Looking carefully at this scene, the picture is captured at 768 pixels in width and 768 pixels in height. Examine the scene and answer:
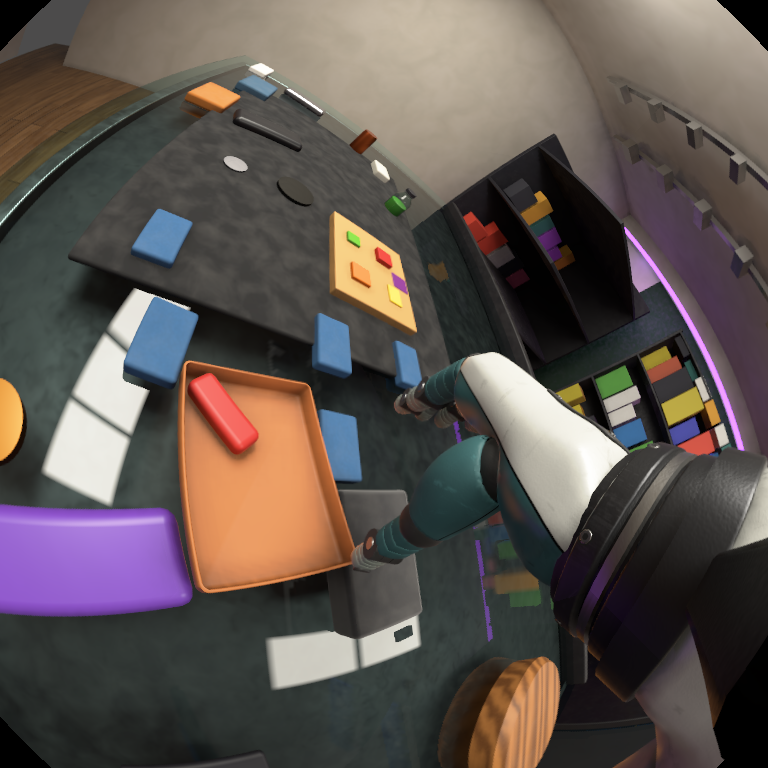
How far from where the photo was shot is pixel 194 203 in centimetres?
35.3

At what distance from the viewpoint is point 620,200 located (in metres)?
2.933

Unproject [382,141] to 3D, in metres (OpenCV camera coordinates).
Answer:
(-0.015, -2.456, 2.423)

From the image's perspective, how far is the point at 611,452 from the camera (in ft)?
0.213

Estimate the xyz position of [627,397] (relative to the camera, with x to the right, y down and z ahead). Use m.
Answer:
(2.430, 0.135, 2.380)

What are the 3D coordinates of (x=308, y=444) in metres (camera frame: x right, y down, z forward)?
(-0.090, 0.072, 0.352)

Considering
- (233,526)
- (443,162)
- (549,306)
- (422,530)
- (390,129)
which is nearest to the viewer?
(422,530)

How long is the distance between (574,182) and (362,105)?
205.6 cm

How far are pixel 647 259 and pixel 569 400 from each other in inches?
97.83

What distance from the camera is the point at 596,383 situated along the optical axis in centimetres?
264.7

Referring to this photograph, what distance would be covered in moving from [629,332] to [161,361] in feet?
14.648

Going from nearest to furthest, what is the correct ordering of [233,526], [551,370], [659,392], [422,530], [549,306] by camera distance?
1. [422,530]
2. [233,526]
3. [659,392]
4. [549,306]
5. [551,370]

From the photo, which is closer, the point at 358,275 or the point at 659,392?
the point at 358,275

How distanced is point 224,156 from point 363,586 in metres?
0.760

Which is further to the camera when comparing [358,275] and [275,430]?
[358,275]

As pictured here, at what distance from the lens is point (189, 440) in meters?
0.249

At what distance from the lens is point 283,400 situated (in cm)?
36.5

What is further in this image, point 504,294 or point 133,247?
point 504,294

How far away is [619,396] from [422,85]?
3.582 meters

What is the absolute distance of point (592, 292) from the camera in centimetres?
301.7

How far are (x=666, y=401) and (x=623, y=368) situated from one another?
0.586 meters

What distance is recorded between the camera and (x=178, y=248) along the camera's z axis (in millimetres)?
302

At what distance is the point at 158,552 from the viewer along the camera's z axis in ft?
0.566
